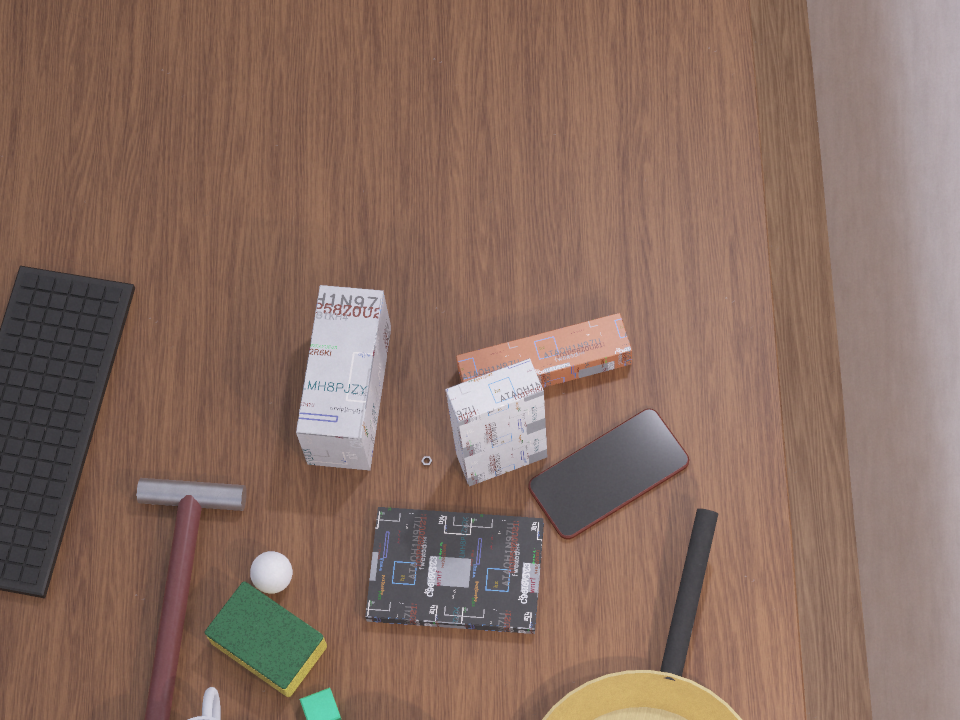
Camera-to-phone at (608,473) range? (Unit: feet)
7.1 feet
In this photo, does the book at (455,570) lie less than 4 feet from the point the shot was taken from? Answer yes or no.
no
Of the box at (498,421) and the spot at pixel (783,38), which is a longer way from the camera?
the spot at pixel (783,38)
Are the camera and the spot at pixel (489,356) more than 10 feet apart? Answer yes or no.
no
